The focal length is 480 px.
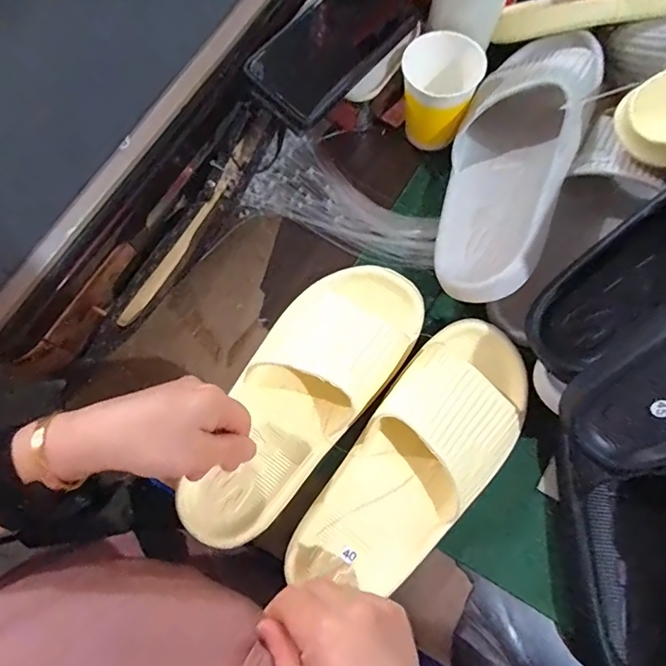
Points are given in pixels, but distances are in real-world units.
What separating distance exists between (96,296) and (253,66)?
0.775ft

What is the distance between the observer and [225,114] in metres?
0.438

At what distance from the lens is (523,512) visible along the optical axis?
1.317ft

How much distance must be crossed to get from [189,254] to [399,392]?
0.238 meters

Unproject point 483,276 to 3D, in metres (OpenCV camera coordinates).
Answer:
(0.120, -0.046, 0.386)

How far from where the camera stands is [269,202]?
46.4 cm

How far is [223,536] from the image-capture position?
36.7 cm

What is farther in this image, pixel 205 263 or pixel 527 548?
pixel 205 263

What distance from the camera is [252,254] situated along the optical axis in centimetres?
45.8

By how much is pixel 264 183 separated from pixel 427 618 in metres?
0.403

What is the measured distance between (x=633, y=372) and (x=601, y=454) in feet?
0.209

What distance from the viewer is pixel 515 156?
43.2 centimetres

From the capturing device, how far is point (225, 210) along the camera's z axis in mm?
459

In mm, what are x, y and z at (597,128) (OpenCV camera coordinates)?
(232, -179, 422)

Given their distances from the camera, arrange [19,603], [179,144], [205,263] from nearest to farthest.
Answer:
[19,603] → [179,144] → [205,263]

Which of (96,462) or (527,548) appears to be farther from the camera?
(527,548)

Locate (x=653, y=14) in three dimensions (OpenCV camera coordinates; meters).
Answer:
(0.285, -0.284, 0.429)

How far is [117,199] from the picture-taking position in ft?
1.231

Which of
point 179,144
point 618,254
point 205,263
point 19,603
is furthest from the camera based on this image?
point 205,263

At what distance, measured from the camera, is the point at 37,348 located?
0.379 metres

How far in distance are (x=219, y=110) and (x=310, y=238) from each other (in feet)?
0.451

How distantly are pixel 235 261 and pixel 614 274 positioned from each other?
0.319 m

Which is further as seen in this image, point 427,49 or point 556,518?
point 427,49
